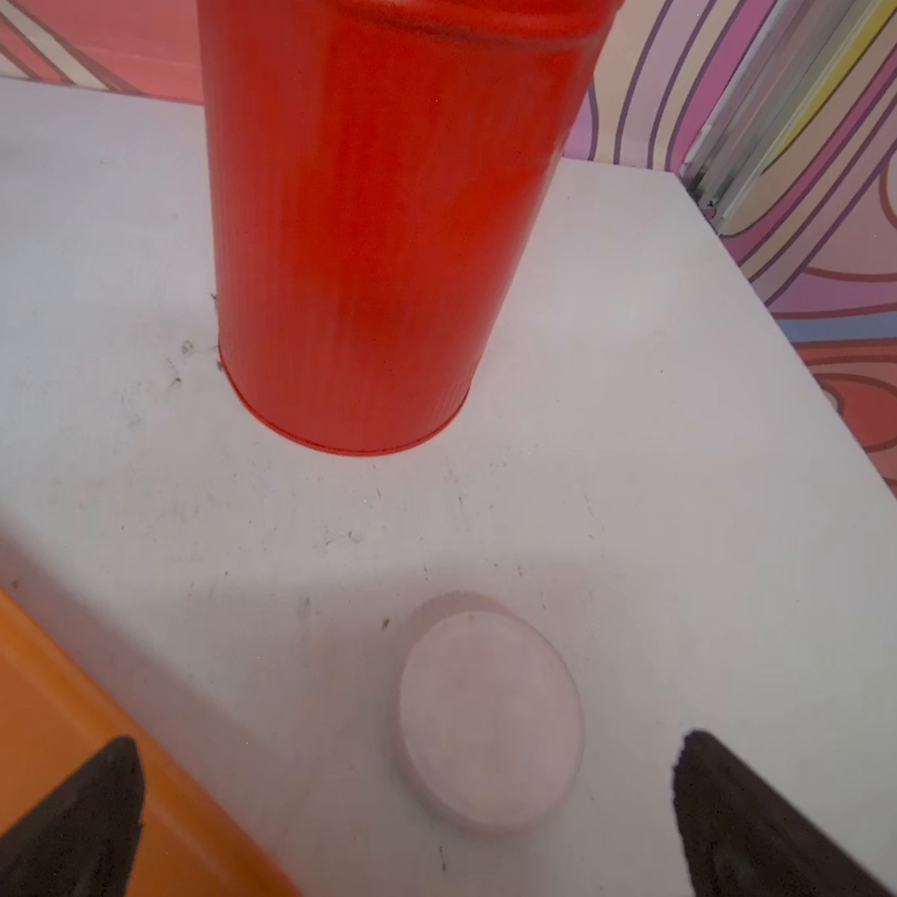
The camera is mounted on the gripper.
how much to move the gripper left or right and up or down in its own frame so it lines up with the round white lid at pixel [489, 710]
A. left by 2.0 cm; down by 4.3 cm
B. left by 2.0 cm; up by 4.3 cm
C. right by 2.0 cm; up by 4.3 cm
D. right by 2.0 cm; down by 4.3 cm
D
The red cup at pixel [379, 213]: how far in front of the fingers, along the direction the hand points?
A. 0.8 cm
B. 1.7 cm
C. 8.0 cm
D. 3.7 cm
C
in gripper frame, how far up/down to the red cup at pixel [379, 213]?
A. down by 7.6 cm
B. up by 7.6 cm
B
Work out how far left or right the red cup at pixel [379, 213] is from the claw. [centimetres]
left by 1.0 cm
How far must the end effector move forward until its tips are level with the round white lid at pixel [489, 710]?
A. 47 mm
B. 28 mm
A
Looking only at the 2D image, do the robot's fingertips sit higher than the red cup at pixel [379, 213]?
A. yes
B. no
B
